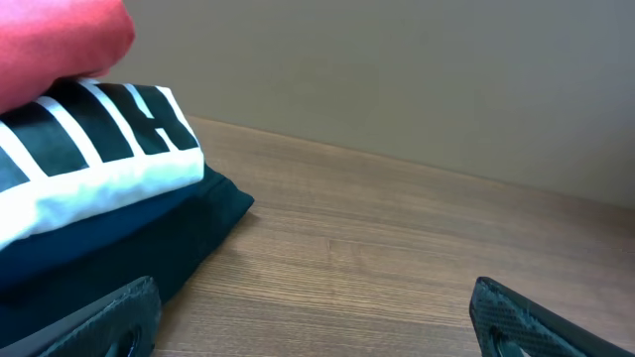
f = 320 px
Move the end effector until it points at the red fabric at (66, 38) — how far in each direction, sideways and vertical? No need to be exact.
left: 0.14 m, up: 0.06 m
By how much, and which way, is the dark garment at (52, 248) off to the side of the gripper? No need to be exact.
left: 0.15 m
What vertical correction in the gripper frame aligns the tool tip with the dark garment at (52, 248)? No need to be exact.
down: 0.04 m
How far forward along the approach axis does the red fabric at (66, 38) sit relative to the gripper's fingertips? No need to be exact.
0.13 m
